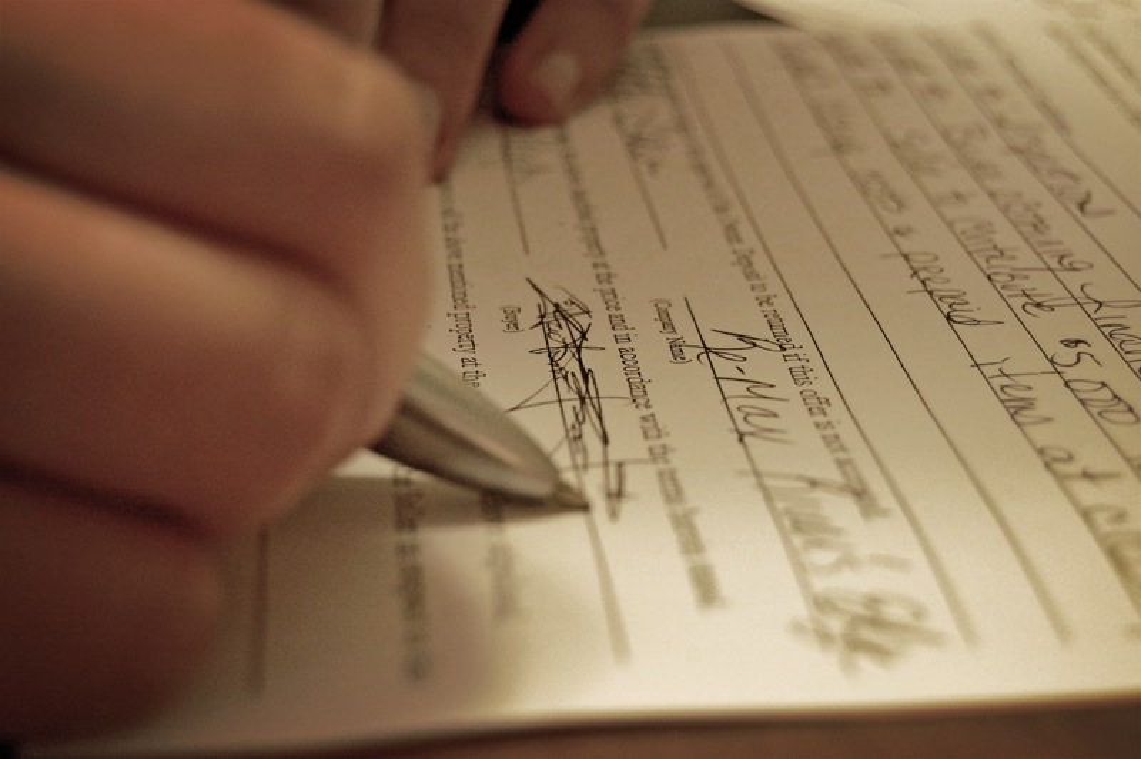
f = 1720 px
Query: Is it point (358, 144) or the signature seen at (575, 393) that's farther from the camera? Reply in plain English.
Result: For point (358, 144) versus the signature seen at (575, 393), the deeper object is the signature seen at (575, 393).
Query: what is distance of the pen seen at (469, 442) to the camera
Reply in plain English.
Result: From the viewpoint of this photo, the pen seen at (469, 442) is 20.6 cm away.
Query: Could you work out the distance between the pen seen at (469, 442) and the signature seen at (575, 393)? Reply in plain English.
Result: From the pen seen at (469, 442) to the signature seen at (575, 393) it is 3.0 cm.
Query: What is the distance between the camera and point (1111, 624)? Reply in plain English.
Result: From the lens, point (1111, 624) is about 20.2 cm away.
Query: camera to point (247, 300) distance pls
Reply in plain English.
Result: Point (247, 300) is at a depth of 17.0 cm.
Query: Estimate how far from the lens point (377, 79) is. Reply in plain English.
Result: The estimated depth of point (377, 79) from the camera is 17.1 cm.
